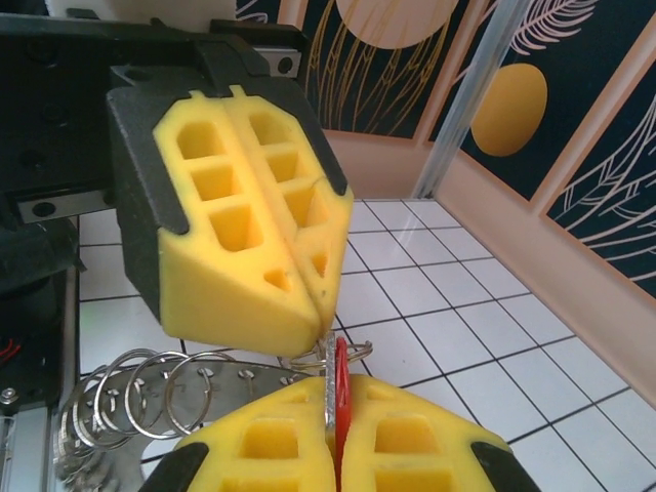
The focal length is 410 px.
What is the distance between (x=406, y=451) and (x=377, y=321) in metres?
0.50

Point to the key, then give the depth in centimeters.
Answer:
(340, 380), 7.6 centimeters

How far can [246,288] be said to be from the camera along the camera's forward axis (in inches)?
3.26

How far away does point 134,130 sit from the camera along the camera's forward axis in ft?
0.28

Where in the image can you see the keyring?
(357, 354)

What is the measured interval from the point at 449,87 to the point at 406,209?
266 mm

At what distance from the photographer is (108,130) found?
0.366 ft

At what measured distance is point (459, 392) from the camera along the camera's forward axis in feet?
1.64

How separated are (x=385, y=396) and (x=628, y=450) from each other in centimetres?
59.8

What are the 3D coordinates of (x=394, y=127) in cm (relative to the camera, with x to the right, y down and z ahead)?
(13.8, -25.6, 84.2)

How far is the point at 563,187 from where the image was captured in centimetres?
70.8

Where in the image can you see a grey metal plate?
(133, 395)

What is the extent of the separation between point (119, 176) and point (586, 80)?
787mm

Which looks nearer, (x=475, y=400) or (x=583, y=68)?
(x=475, y=400)

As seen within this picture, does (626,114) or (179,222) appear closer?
(179,222)

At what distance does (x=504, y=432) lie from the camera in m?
0.47

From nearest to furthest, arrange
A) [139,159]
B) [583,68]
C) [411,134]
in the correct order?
[139,159] → [583,68] → [411,134]

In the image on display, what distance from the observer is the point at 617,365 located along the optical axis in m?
0.63

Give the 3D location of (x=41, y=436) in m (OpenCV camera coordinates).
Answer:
(-0.242, 0.157, 0.339)

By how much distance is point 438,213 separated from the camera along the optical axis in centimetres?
87.3
